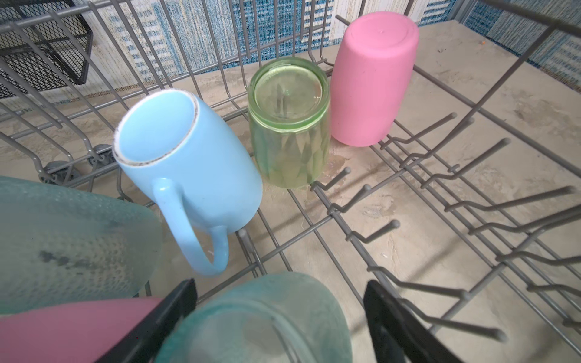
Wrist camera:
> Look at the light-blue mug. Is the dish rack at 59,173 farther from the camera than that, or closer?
farther
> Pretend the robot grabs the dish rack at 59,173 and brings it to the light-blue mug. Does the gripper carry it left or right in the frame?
right
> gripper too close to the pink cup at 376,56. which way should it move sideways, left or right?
left
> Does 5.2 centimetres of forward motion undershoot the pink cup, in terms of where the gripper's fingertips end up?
yep
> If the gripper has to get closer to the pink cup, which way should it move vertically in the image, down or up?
up
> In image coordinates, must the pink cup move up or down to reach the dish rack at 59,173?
down
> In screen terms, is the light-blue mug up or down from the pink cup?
down
